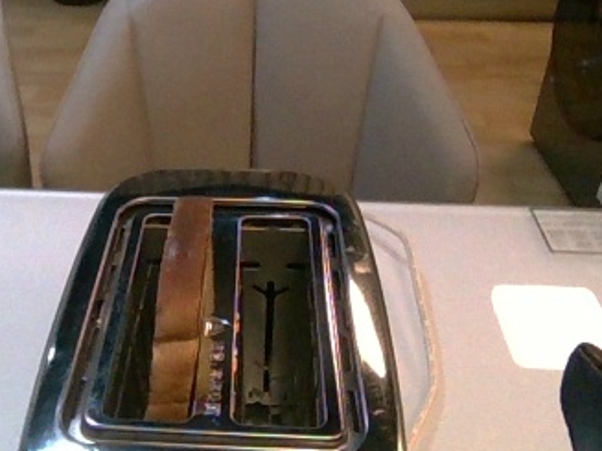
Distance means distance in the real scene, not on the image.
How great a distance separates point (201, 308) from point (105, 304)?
0.188ft

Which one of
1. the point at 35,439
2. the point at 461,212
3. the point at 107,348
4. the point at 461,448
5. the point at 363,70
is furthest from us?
the point at 363,70

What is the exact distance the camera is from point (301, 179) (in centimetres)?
44.8

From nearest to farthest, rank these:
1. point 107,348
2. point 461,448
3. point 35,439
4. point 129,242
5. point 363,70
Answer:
point 35,439, point 107,348, point 129,242, point 461,448, point 363,70

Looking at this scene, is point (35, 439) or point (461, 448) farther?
point (461, 448)

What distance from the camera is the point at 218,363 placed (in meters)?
0.323

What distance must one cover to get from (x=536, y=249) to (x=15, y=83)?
0.636m

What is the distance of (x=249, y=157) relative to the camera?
957 millimetres

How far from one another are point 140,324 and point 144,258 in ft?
0.161

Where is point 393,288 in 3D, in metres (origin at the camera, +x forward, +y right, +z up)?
(0.676, 0.080, -0.056)

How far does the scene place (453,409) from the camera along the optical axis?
22.25 inches

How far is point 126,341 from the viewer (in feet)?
1.117

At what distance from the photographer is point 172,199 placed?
16.72 inches

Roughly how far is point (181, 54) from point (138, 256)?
553 millimetres

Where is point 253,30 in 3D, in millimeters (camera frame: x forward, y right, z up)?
(914, -61, 245)

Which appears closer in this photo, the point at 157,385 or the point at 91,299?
the point at 157,385

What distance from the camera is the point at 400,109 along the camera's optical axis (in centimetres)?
88.7

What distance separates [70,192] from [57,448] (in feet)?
1.798

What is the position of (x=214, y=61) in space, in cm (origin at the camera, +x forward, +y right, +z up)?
(90.7, -10.9, 20.5)

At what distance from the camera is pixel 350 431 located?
0.975 ft

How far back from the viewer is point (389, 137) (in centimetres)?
90.1

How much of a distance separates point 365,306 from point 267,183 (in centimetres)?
11.0

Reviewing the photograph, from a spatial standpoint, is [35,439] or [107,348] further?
[107,348]
